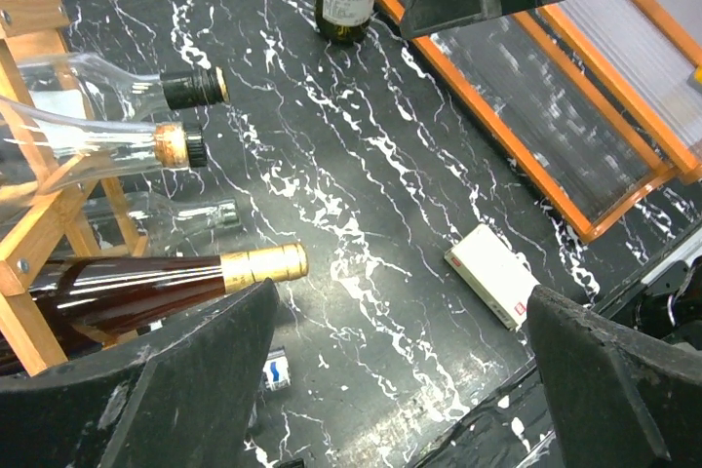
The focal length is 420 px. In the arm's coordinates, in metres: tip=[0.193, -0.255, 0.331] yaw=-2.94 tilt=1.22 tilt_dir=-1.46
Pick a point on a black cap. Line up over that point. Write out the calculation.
Black cap: at (193, 136)
Spot straight below the gripper: (331, 351)
Error right in the picture ≈ -0.105 m
Error up in the picture ≈ 0.109 m
Picture right, in the arm's axes = (cos(yaw), sin(yaw)) = (cos(-2.94), sin(-2.94)) = (-0.980, -0.200)
Picture up, in the arm's axes = (-sin(yaw), cos(yaw)) = (0.200, -0.980)
Move = error right * picture right + error up * picture up = -0.105 * (-0.980, -0.200) + 0.109 * (0.200, -0.980) = (0.125, -0.086) m
Target = tip + move = (0.193, -0.255) + (0.125, -0.086) = (0.318, -0.341) m
Length of the move = sqrt(0.125^2 + (-0.086)^2) = 0.152 m
Lined up before the move (within 0.02 m)? 0.152 >= 0.02, so no
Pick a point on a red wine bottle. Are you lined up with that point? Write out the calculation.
Red wine bottle: at (101, 296)
Spot straight below the gripper: (331, 351)
Error right in the picture ≈ -0.159 m
Error up in the picture ≈ 0.020 m
Picture right, in the arm's axes = (cos(yaw), sin(yaw)) = (cos(-2.94), sin(-2.94)) = (-0.980, -0.200)
Picture up, in the arm's axes = (-sin(yaw), cos(yaw)) = (0.200, -0.980)
Move = error right * picture right + error up * picture up = -0.159 * (-0.980, -0.200) + 0.020 * (0.200, -0.980) = (0.160, 0.012) m
Target = tip + move = (0.193, -0.255) + (0.160, 0.012) = (0.353, -0.243) m
Length of the move = sqrt(0.160^2 + 0.012^2) = 0.160 m
Lined up (within 0.02 m)? 0.160 >= 0.02, so no
